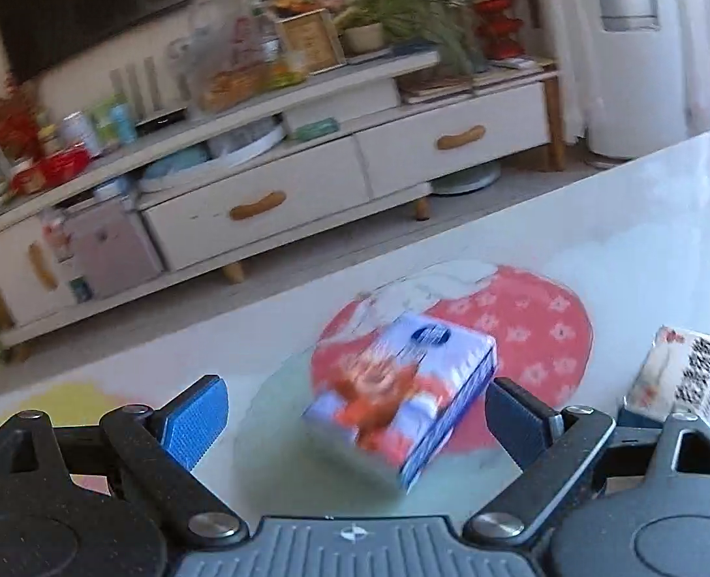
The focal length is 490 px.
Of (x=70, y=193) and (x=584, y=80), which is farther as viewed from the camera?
(x=584, y=80)

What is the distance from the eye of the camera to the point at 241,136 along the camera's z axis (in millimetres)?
1163

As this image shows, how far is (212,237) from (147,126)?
1.252 ft

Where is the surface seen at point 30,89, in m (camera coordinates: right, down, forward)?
(-0.963, -0.578, 1.117)

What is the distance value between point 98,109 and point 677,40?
5.756 feet

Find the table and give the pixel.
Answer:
[680,218]

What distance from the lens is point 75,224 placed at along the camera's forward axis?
1.071 m

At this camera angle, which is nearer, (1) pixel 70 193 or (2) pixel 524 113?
(1) pixel 70 193

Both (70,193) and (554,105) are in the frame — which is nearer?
(70,193)

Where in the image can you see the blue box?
(680, 375)

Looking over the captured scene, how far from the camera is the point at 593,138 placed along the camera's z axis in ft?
4.559

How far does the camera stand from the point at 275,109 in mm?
1114

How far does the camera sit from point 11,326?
1168 mm

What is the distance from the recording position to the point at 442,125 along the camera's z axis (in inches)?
48.97

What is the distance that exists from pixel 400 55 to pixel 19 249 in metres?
1.141

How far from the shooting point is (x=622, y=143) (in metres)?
1.364

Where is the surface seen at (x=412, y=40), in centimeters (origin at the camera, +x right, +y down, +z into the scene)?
(16.5, -70.9, 126.2)

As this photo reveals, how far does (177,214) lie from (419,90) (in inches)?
28.00

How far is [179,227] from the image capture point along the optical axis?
1.138 meters
